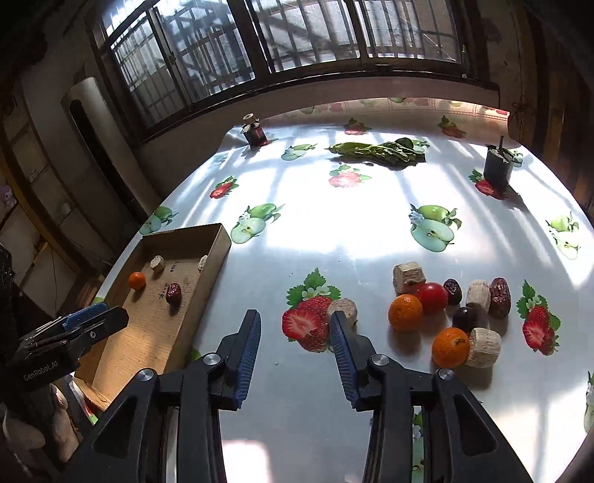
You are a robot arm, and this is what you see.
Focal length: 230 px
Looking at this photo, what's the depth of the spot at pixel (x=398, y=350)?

About 17.6 cm.

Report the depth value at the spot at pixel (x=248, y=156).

About 56.7 cm.

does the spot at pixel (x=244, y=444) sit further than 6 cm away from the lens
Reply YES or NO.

YES.

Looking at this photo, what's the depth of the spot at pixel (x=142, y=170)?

About 156.6 cm.

